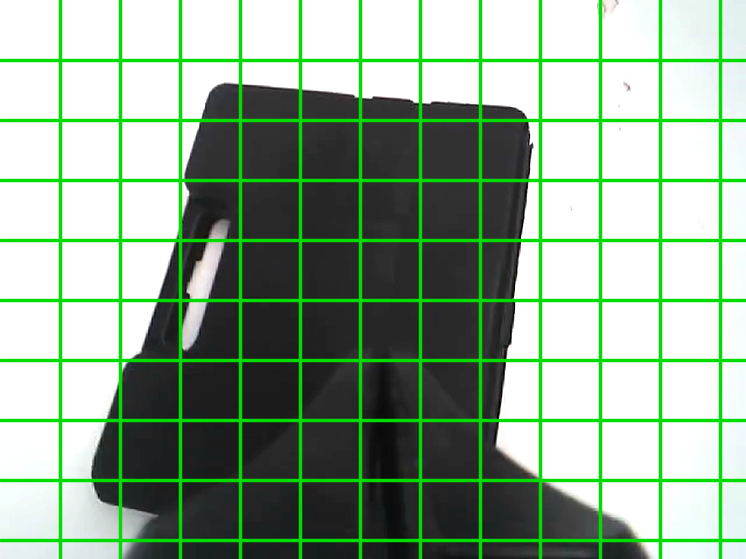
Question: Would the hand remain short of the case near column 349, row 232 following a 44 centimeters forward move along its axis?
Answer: nope

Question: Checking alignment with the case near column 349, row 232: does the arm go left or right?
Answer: left

